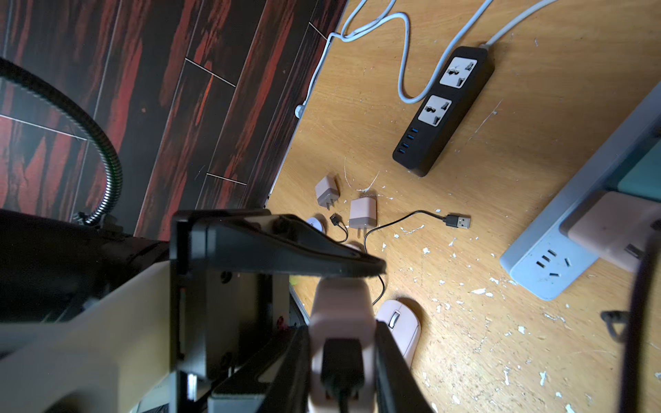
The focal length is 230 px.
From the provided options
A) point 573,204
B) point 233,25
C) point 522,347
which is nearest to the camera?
point 573,204

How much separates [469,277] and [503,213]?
78mm

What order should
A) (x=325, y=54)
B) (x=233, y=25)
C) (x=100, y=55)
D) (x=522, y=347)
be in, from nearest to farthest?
(x=522, y=347) → (x=100, y=55) → (x=233, y=25) → (x=325, y=54)

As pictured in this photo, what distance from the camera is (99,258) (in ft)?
0.41

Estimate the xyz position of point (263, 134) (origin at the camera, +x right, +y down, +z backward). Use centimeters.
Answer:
(-20.6, -19.0, -66.7)

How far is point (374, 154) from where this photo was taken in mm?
409

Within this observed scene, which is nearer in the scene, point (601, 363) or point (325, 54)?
point (601, 363)

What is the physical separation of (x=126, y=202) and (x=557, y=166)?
793 mm

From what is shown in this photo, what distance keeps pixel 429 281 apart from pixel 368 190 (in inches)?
6.55

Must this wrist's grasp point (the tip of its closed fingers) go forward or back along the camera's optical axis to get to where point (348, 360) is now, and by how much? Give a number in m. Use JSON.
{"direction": "back", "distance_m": 0.027}

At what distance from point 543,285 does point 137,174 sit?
0.74 m

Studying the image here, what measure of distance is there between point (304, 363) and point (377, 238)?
0.31 metres

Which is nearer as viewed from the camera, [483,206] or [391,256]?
[483,206]

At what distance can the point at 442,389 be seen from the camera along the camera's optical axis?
0.27 m

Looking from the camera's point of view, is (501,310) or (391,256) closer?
(501,310)

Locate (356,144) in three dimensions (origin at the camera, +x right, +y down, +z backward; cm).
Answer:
(4.2, -10.8, -44.7)

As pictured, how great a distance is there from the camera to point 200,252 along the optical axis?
0.10 metres

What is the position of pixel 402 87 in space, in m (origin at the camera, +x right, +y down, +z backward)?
(0.116, -0.184, -0.392)

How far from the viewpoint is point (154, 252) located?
0.14 m

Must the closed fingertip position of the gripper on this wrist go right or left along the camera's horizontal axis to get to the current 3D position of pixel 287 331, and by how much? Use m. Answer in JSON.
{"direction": "left", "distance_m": 0.029}

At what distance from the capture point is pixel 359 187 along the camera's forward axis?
420 mm

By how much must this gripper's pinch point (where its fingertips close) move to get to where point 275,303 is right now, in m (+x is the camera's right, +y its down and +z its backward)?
(-0.036, 0.004, -0.042)

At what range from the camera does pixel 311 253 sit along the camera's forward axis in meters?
0.10

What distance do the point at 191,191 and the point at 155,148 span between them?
0.419 ft

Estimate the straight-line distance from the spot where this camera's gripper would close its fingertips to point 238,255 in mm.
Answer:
51

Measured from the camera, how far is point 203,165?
614mm

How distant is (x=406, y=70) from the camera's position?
39.4 centimetres
